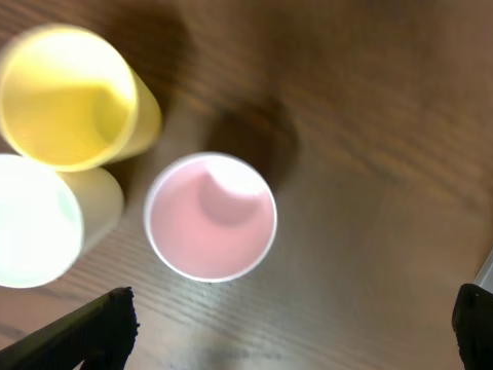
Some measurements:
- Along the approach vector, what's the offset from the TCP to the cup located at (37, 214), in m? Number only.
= 0.107
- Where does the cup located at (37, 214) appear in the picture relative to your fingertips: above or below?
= above
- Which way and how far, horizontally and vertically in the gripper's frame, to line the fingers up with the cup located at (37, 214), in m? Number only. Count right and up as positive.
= [-0.157, -0.035]
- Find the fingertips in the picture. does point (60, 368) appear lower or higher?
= lower
